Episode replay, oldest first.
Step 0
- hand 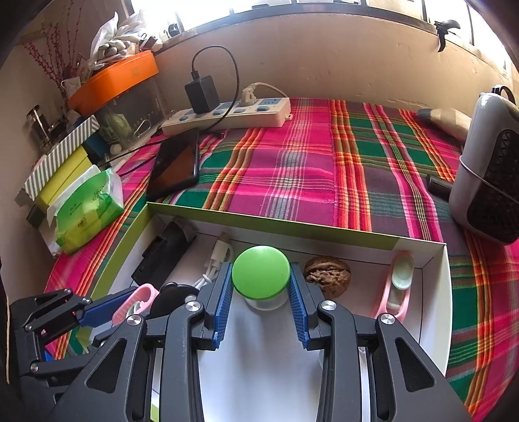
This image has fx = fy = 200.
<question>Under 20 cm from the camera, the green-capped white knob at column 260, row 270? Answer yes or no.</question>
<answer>Yes</answer>
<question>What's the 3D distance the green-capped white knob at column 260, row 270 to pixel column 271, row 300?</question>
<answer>About 2.4 cm</answer>
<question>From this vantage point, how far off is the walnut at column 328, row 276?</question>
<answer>About 10.6 cm</answer>
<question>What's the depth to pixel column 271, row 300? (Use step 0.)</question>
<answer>About 11.5 cm</answer>
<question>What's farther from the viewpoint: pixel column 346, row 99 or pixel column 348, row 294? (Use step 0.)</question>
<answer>Pixel column 346, row 99</answer>
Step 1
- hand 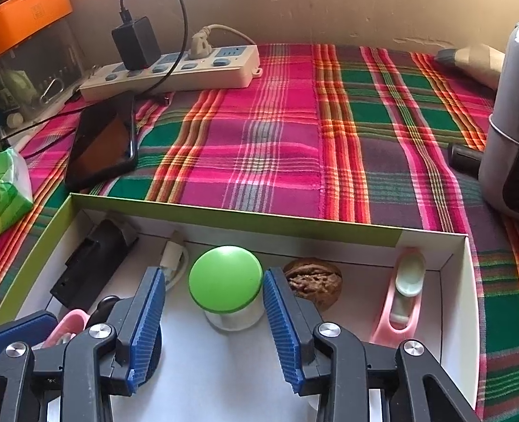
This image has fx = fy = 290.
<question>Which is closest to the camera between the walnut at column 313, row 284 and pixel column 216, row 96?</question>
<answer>The walnut at column 313, row 284</answer>
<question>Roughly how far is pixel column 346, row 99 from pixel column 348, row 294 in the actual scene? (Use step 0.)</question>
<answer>About 40.1 cm</answer>
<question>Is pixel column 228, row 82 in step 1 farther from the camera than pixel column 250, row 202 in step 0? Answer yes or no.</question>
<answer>Yes</answer>
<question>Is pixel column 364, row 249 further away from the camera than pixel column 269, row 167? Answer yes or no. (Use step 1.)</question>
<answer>No</answer>
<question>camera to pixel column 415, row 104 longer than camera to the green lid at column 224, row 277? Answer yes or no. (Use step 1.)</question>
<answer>Yes</answer>
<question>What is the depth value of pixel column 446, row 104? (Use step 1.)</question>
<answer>About 25.2 cm</answer>
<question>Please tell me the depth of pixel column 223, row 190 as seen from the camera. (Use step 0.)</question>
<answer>About 20.3 cm</answer>
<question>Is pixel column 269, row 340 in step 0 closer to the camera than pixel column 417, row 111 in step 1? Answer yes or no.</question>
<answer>Yes</answer>
